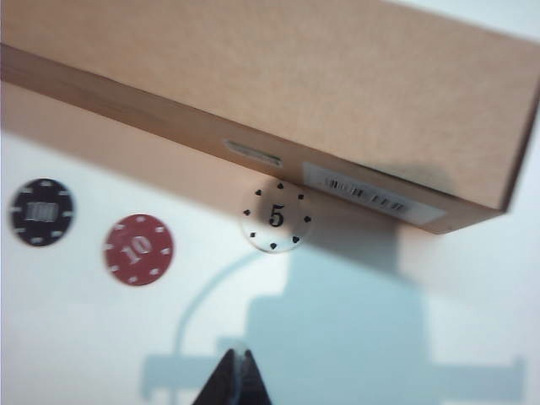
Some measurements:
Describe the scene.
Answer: A brown box with a barcode label lies on a white surface. Near it are three round chips: a black one marked 100, a red one marked 10 and a white one marked 5. Shadows fall across the surface, and a dark pointed shape shows at the bottom edge.
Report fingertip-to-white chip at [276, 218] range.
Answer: The gap is 111 millimeters.
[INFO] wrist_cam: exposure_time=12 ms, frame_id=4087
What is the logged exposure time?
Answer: The logged exposure time is 12 ms.
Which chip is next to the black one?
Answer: The red chip is next to the black chip.
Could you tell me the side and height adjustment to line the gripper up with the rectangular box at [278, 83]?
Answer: Roughly 8 millimeters right and 45 millimeters up.
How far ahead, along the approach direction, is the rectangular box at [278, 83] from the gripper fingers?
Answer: 82 millimeters or so.
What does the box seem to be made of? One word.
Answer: Cardboard
